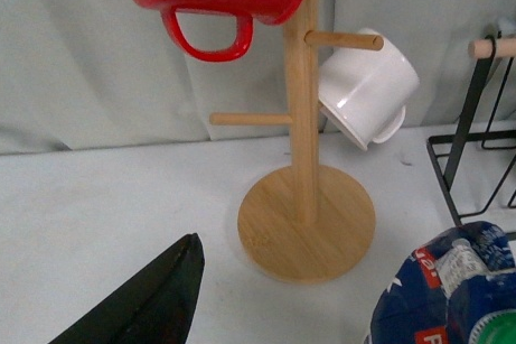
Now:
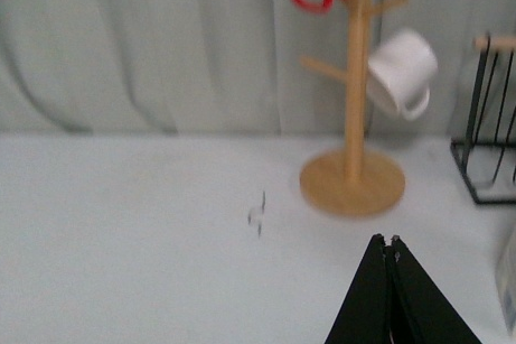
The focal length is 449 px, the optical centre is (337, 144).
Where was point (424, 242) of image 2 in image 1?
hidden
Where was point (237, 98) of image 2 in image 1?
[141, 110]
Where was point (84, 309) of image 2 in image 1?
out of view
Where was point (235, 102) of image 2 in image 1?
[139, 114]
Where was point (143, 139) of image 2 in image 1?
[22, 164]
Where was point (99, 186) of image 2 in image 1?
out of view
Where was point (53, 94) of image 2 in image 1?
out of view
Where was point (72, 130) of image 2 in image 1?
out of view
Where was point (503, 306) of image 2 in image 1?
out of view
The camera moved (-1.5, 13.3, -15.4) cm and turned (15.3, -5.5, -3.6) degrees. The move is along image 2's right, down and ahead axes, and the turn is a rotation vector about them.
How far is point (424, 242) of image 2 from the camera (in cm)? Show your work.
Match in image 1: hidden, so can't triangulate
Estimated depth ≈ 46.0 cm
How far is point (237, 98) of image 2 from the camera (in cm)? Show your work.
Match in image 1: (141, 110)
Lens distortion: small
With the camera's turn undone = (141, 110) rotated by (-15.3, 5.5, 3.6) degrees = (187, 219)
Parallax in y = 219 − 98 = 121 px
Pixels from centre = 219 − 144 = 75 px
Depth = (focal length × move down − pixels from centre × move ahead) ÷ parallax = (449 × 13.3 − 75 × (-15.4)) ÷ 121 = (5971.7 − (-1155)) ÷ 121 = 7126.7 ÷ 121 = 58.9 cm
